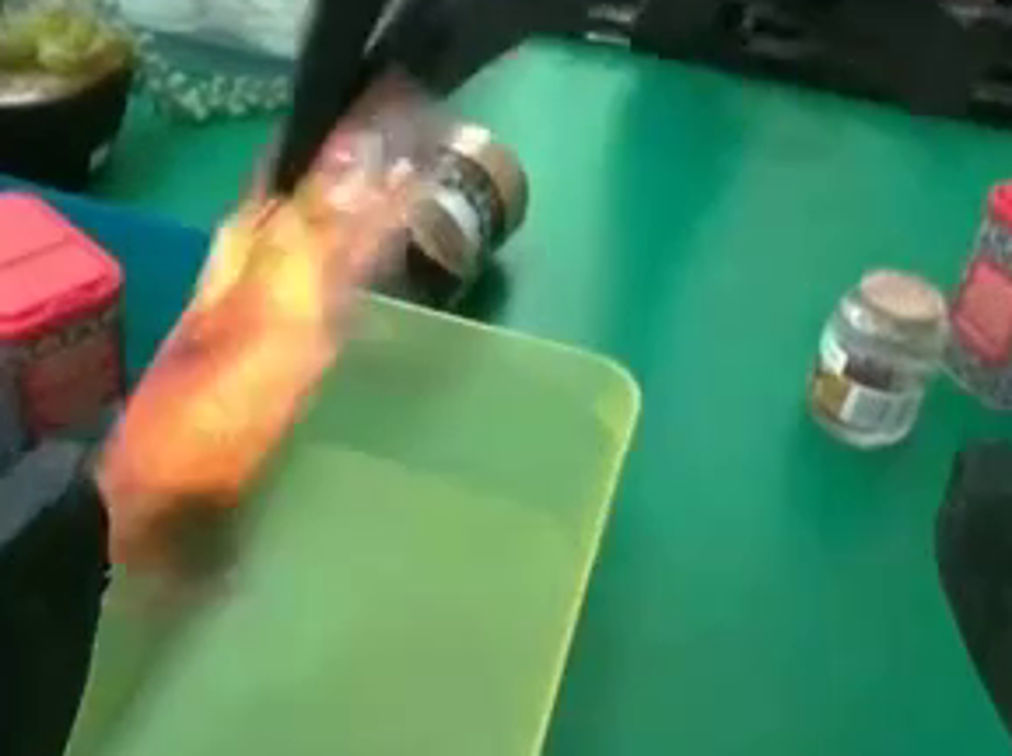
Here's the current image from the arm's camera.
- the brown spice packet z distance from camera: 207 mm
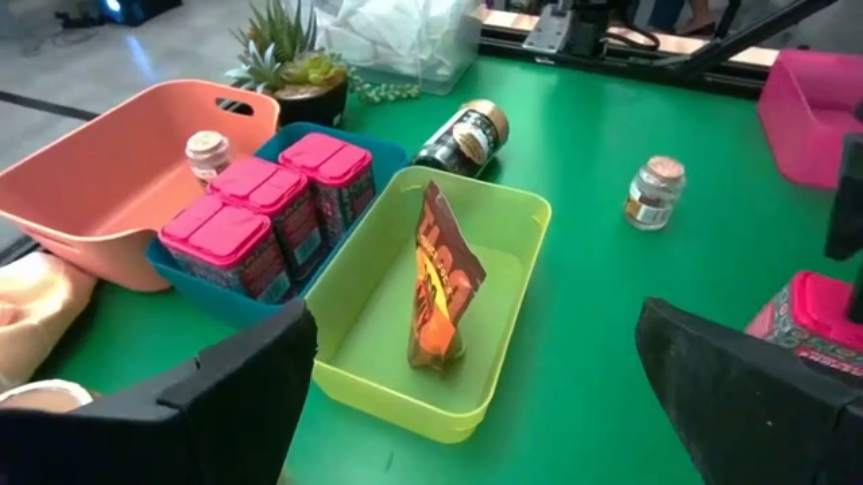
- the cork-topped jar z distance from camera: 380 mm
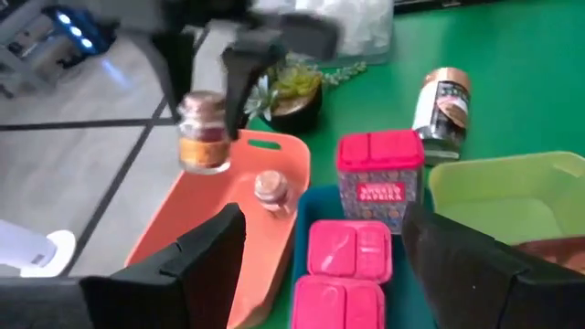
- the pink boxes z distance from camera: 229 mm
